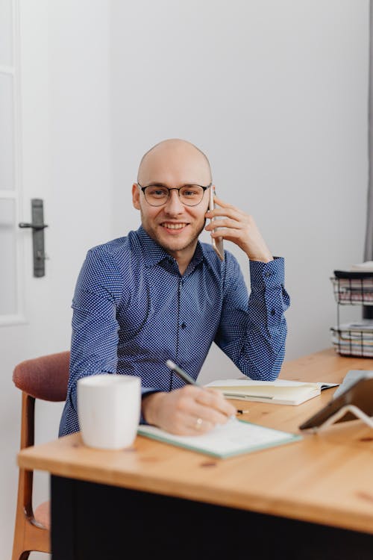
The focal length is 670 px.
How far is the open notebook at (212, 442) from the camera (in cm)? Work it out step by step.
Endpoints: (138, 428), (300, 438)
True span ≈ 24.1 cm
Span in the image = √((300 − 138)² + (438 − 428)²) = 162 px
Distance from the camera = focal length × true span ÷ span in the image = 670 × 24.1 ÷ 162 = 99.7 cm
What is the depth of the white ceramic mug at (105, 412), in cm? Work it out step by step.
Endpoints: (108, 374), (108, 449)
True span ≈ 10.6 cm
Span in the image = 449 − 374 = 75 px
Distance from the camera = focal length × true span ÷ span in the image = 670 × 10.6 ÷ 75 = 94.7 cm
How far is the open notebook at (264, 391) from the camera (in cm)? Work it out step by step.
Endpoints: (206, 386), (320, 393)
True span ≈ 24.2 cm
Span in the image = √((320 − 206)² + (393 − 386)²) = 114 px
Distance from the camera = focal length × true span ÷ span in the image = 670 × 24.2 ÷ 114 = 142.2 cm
